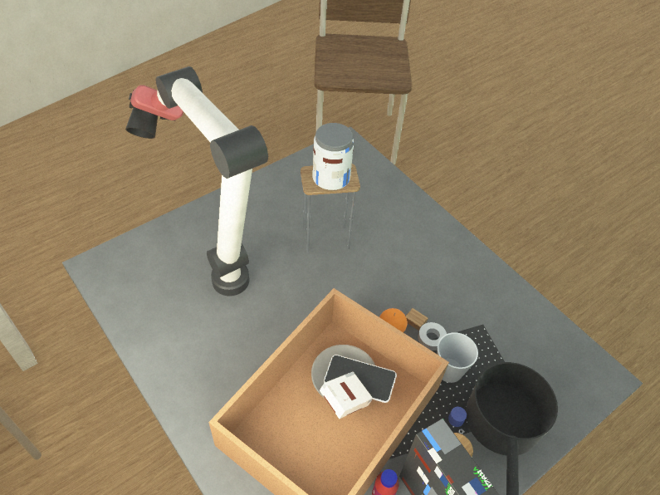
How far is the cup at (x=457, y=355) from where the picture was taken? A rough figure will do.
1.4 m
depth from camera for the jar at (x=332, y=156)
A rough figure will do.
1.3 m
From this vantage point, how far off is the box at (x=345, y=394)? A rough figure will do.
1.3 m
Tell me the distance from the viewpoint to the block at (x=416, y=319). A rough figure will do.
1.5 m
